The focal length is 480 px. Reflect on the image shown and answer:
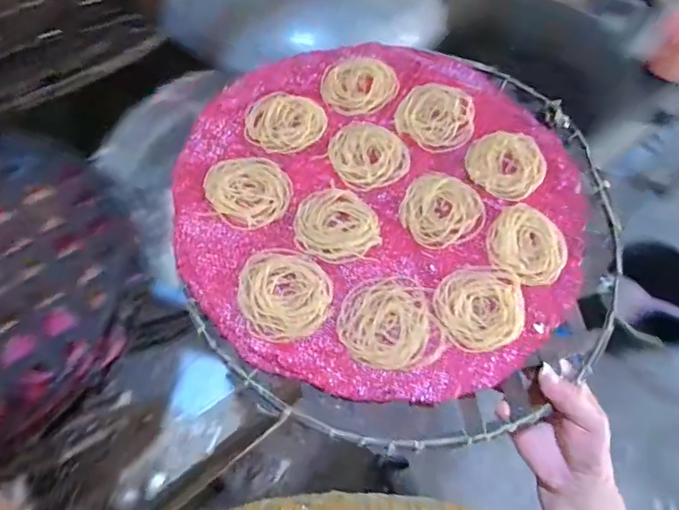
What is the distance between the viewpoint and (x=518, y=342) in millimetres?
367

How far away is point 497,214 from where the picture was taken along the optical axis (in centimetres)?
42.1

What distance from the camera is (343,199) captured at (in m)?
0.417

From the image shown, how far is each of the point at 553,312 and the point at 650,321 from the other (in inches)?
51.51

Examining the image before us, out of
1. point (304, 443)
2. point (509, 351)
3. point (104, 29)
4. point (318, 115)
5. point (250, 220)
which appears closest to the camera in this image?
point (509, 351)

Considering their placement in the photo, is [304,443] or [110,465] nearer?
[110,465]

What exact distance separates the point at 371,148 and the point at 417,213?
3.04 inches

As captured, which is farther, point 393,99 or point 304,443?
point 304,443

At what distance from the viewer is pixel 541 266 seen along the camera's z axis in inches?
15.92

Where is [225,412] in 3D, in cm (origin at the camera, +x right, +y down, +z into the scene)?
(-15.8, 21.8, 66.8)

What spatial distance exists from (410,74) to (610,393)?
1.597 metres

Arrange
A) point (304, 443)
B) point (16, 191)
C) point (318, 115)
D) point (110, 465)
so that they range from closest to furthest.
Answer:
point (318, 115) < point (16, 191) < point (110, 465) < point (304, 443)

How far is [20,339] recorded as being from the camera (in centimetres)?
44.4

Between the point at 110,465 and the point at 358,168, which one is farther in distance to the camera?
the point at 110,465

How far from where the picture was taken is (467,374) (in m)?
0.356

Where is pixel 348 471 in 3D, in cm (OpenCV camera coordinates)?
(2.5, 57.3, 127.8)

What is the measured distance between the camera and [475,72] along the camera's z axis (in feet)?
1.630

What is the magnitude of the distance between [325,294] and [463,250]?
122 millimetres

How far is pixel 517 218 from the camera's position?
16.41 inches

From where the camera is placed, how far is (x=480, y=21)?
1.042 m

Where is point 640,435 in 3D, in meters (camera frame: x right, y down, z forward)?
(0.983, 0.590, 1.573)

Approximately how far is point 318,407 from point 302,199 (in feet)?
0.571

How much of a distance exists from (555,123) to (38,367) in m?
0.535
